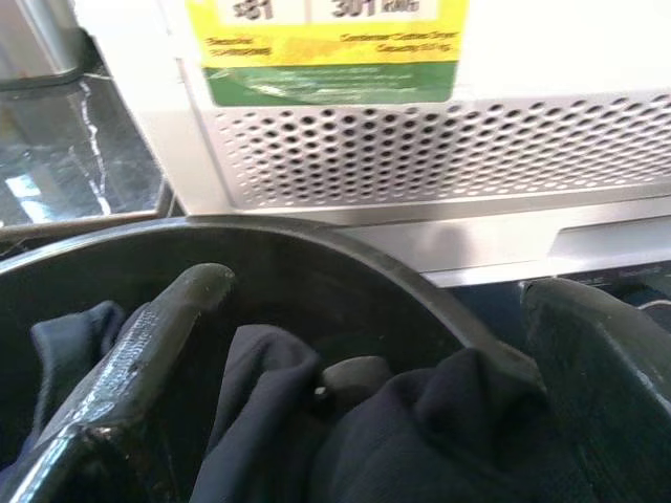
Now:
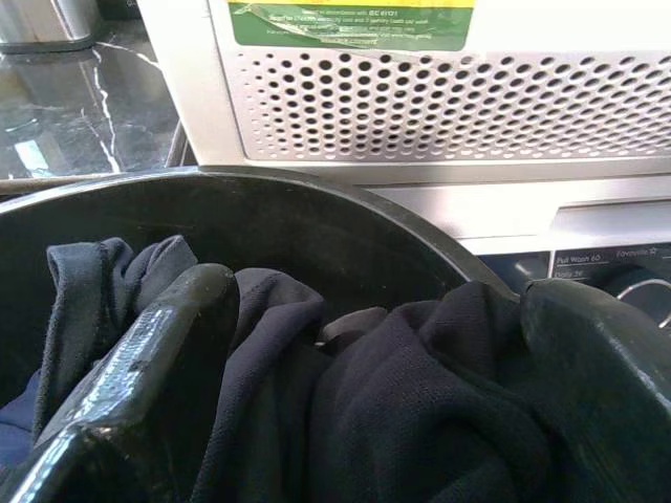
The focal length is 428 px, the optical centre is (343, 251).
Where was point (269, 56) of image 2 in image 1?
[250, 115]
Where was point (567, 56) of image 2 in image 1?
[558, 99]
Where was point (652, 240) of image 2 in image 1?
[655, 262]
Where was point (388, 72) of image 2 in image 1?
[373, 124]
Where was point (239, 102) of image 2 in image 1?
[222, 157]
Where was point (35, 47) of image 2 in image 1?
[22, 83]
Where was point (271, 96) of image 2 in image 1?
[254, 151]
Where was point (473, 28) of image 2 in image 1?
[458, 80]
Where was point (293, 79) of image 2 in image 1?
[275, 134]
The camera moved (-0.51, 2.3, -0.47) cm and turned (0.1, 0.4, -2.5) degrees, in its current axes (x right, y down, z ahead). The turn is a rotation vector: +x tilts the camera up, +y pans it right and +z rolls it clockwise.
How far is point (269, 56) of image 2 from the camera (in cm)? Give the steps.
Same point in image 1: (250, 115)
Lens distortion: small
With the camera's turn undone = (250, 115) rotated by (-0.1, -0.4, 2.5) degrees = (253, 112)
Parallax in y = 112 − 56 = 56 px
Pixels from centre = 112 − 251 = -139 px
Depth = (focal length × move down − pixels from centre × move ahead) ÷ parallax = (428 × 2.3 − (-139) × (-0.47)) ÷ 56 = (984.4 − 65.33) ÷ 56 = 919.07 ÷ 56 = 16.4 cm
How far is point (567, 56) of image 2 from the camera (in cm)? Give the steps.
Same point in image 1: (558, 99)
Lens distortion: small
With the camera's turn undone = (558, 99) rotated by (-0.1, -0.4, 2.5) degrees = (561, 110)
Parallax in y = 110 − 56 = 54 px
Pixels from centre = 110 − 251 = -141 px
Depth = (focal length × move down − pixels from centre × move ahead) ÷ parallax = (428 × 2.3 − (-141) × (-0.47)) ÷ 54 = (984.4 − 66.27) ÷ 54 = 918.13 ÷ 54 = 17.0 cm
